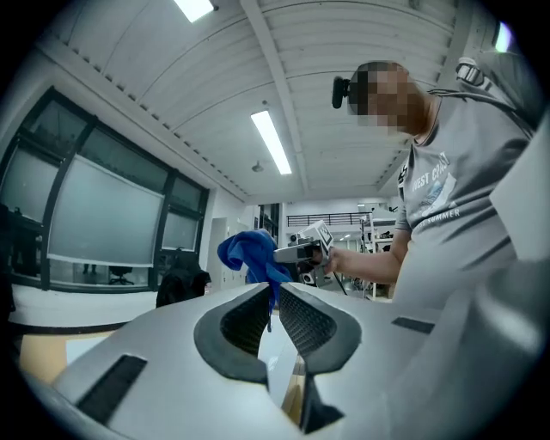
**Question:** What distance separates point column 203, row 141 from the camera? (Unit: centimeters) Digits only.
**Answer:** 190.2

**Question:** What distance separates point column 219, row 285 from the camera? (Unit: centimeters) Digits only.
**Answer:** 223.5

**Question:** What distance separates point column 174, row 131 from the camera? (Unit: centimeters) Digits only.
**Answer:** 158.9

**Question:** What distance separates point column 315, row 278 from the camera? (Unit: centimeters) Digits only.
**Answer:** 27.5

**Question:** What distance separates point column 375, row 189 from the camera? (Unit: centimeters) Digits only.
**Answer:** 303.4

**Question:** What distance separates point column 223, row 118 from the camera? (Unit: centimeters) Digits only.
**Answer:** 150.1

